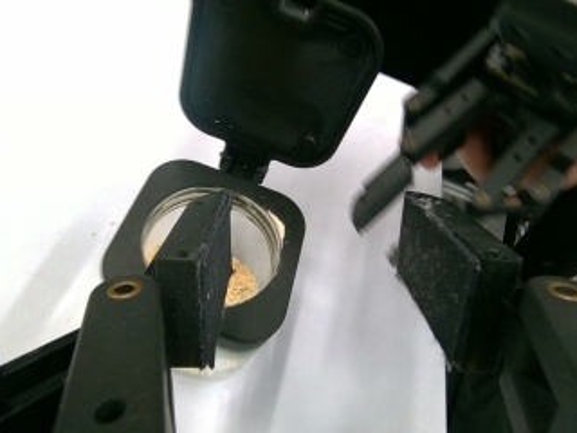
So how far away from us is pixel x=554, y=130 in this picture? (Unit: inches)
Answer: 7.0 inches
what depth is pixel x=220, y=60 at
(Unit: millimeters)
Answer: 154 millimeters
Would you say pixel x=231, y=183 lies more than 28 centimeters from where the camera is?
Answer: No
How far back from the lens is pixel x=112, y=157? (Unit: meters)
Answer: 0.263 meters
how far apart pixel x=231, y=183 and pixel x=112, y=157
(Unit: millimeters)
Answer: 127 millimeters
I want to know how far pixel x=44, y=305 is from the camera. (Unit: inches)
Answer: 8.0 inches
